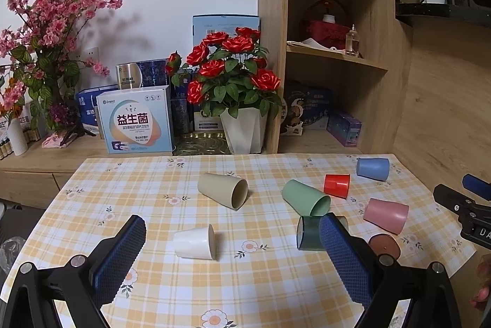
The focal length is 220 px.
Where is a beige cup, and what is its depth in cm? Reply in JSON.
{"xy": [227, 190], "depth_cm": 45.4}
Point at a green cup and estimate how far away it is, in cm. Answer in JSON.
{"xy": [307, 201], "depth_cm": 42.6}
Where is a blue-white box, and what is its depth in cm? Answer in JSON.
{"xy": [136, 122], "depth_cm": 71.5}
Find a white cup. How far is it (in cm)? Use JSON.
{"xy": [192, 244], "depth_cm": 33.6}
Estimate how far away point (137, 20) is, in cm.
77.7
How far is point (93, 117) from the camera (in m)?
0.877
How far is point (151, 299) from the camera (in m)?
0.277
